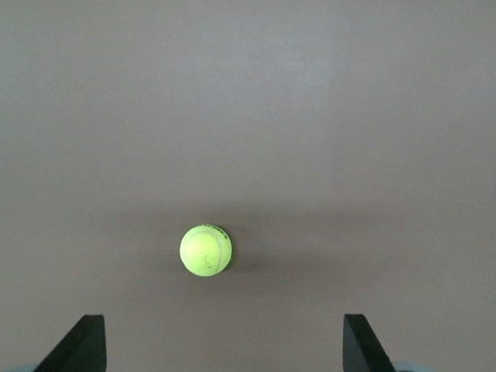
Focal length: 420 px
**Question:** Please find the distance between the fuzzy yellow-green tennis ball and the gripper's fingertips. Use metres.
**Answer:** Roughly 0.345 metres.

